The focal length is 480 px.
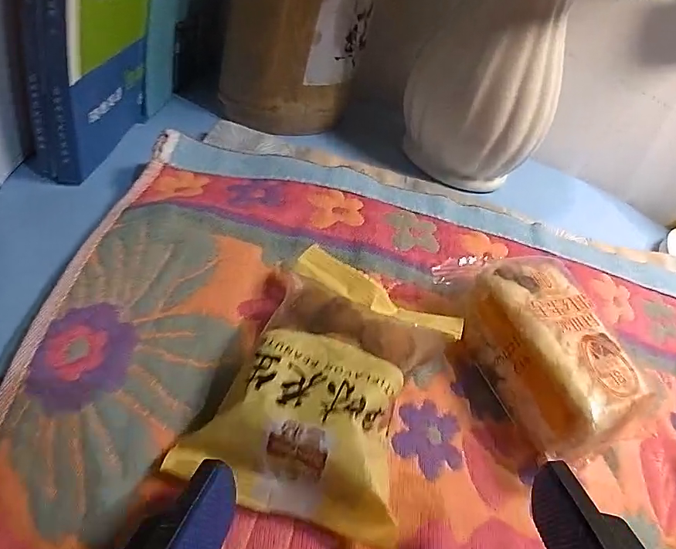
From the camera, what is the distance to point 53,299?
0.156 metres

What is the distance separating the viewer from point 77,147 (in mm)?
215

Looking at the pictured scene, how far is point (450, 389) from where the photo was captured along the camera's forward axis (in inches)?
6.61

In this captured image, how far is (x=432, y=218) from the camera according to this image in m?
0.235

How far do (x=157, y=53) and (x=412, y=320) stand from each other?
0.235m

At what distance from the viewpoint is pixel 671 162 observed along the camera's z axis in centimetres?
32.3

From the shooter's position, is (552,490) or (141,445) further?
(141,445)

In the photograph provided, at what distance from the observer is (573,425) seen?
0.445 feet

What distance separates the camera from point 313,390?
0.127 meters

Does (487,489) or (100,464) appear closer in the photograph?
(100,464)

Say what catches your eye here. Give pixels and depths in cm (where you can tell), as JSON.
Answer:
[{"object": "white vase", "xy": [490, 75], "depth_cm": 23.5}, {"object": "clear-wrapped cake", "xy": [560, 360]}, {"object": "pen cup", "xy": [297, 36], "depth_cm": 25.4}, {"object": "yellow snack packet", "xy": [309, 422], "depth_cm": 11.9}]

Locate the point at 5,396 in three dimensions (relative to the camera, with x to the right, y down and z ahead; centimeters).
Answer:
(-11.1, 3.5, 12.6)

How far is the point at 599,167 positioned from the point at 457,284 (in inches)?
9.78

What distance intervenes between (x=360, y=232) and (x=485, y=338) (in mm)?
77

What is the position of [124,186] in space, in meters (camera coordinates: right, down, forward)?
(-0.115, -0.050, 0.237)

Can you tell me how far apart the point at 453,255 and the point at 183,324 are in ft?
0.409

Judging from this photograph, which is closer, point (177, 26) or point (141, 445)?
point (141, 445)

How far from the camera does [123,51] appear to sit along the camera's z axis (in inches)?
8.82
